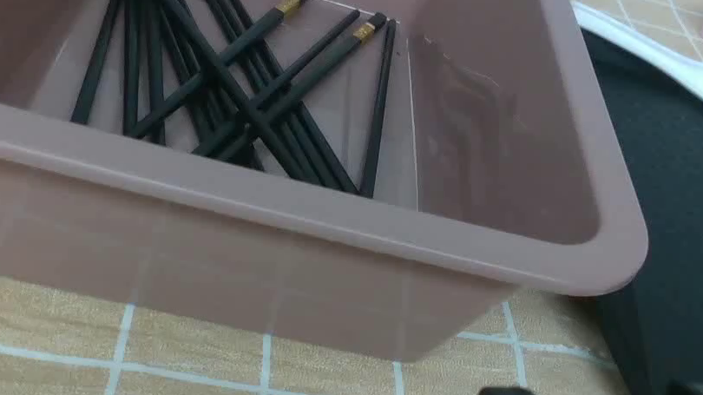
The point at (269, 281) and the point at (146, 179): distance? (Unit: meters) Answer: Approximately 0.063 m.
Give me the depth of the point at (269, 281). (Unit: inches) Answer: Approximately 8.7 in.
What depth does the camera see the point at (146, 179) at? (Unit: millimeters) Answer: Approximately 168 mm.
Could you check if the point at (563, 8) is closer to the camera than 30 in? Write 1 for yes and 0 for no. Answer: 1
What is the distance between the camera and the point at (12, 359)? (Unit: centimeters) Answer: Approximately 22.0 cm.
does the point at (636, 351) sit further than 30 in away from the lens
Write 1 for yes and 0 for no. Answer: 0
